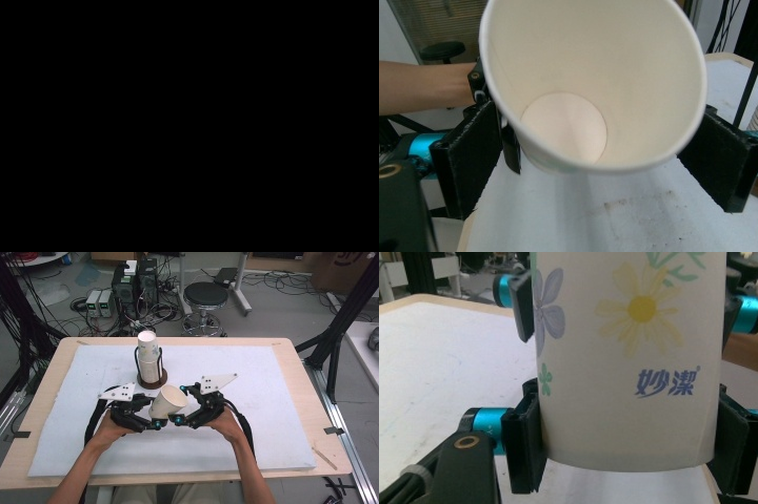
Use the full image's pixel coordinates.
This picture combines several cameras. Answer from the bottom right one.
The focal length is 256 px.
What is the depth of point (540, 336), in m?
0.08
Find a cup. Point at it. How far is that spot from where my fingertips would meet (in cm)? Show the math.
Where the fingertips would meet: pixel (620, 409), depth ≈ 11.4 cm
Cup: pixel (626, 358), depth ≈ 6.8 cm
Forward = object depth - fingertip depth = 6.8 - 11.4 = -4.6 cm
Right of the fingertips ≈ -0.2 cm
Down from the fingertips ≈ -1.7 cm
Total distance = √(forward² + right² + down²) = √((-4.6)² + (-0.2)² + (-1.7)²) = 4.9 cm
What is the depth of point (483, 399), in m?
0.29
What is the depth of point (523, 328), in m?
0.12
